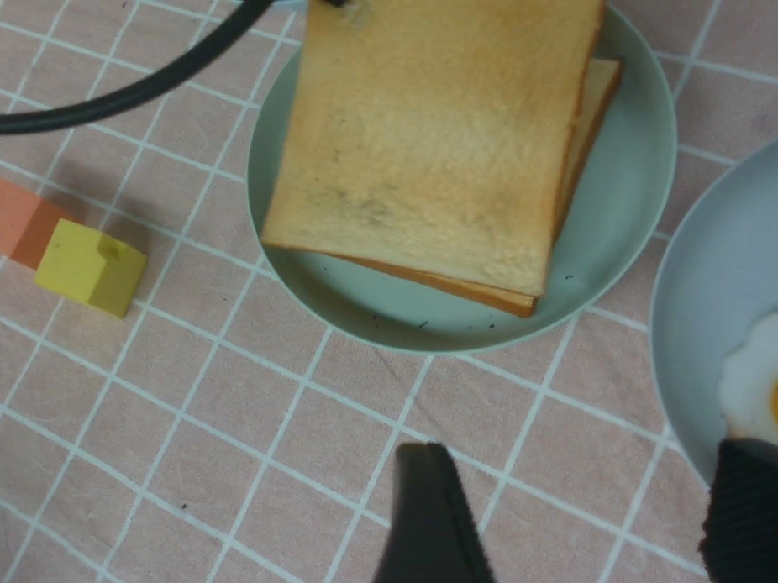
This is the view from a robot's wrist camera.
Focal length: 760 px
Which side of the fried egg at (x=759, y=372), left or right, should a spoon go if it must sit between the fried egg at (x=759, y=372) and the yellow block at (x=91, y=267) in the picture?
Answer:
left
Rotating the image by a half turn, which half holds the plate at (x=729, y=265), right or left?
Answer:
left
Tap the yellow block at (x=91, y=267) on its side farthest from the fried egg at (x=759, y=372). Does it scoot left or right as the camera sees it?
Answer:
right
